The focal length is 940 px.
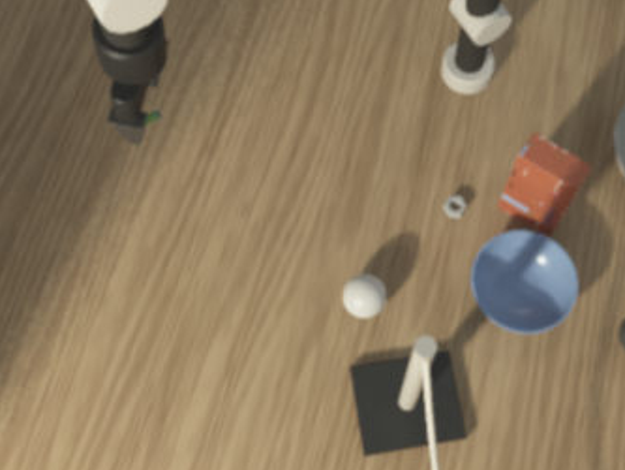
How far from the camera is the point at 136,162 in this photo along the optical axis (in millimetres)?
1321

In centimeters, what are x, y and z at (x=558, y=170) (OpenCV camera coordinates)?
(29.4, -7.7, 110.9)

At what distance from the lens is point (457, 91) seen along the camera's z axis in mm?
1335

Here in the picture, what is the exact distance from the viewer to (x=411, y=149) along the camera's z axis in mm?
1313

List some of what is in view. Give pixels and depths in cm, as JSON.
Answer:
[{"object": "ball", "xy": [365, 296], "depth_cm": 118.9}, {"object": "bowl", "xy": [524, 282], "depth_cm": 123.9}]

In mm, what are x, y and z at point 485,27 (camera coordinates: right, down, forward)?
(219, -263, 1170)

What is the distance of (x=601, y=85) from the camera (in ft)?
4.385

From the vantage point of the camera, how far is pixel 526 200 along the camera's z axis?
120.6 cm

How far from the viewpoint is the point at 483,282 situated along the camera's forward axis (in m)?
1.231

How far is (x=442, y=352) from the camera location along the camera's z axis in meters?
1.202

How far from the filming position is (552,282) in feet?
4.041
